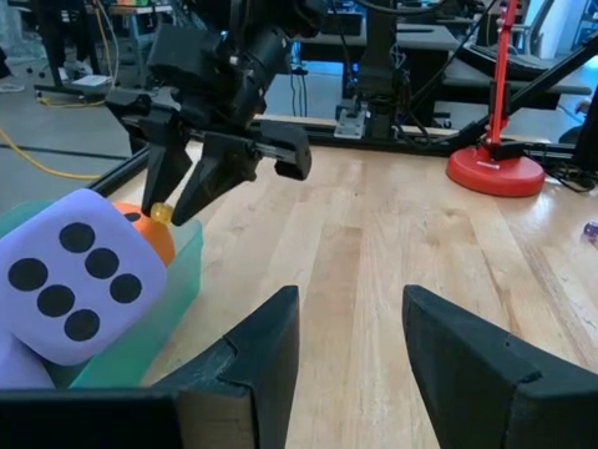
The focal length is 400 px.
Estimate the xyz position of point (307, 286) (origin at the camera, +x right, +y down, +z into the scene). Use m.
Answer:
(0.008, 0.061, 0.401)

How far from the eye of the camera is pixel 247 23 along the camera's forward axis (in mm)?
329

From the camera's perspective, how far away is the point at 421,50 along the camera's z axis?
39.76 inches

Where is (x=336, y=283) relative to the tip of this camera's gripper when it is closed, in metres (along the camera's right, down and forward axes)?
(0.024, 0.039, 0.294)

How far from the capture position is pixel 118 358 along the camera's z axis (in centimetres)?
25.7

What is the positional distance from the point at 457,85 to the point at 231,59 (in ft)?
3.007

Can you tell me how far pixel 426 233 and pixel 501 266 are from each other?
3.68 inches

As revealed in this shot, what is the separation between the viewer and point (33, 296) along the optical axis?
187 mm

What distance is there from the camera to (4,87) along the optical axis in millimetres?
4330

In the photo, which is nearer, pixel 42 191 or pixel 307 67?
pixel 307 67

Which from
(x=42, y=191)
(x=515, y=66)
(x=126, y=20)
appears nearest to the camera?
(x=515, y=66)

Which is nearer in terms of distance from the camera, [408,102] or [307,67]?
[408,102]

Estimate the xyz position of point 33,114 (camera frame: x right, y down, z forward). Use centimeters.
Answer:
(-242.9, -100.7, 375.6)

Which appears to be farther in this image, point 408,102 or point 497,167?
point 408,102

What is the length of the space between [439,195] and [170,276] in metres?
0.414

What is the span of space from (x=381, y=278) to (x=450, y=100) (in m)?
0.835

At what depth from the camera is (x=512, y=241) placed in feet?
1.577

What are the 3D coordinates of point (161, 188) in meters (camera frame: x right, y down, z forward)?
(-0.111, -0.028, 0.329)

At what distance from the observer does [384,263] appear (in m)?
0.434

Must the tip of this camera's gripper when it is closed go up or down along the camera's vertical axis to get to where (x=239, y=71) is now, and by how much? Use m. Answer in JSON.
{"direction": "up", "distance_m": 0.136}

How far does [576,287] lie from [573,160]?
0.394 metres

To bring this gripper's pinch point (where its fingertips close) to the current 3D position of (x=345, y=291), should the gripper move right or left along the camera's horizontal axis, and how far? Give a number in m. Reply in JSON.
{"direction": "right", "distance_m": 0.032}

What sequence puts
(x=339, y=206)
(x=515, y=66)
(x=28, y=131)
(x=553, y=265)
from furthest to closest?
(x=28, y=131) > (x=515, y=66) > (x=339, y=206) > (x=553, y=265)

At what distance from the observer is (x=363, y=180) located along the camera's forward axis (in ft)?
2.050

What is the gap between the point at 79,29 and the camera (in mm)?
4333

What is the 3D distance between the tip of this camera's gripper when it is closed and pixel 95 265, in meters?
0.150

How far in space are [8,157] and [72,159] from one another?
433 mm
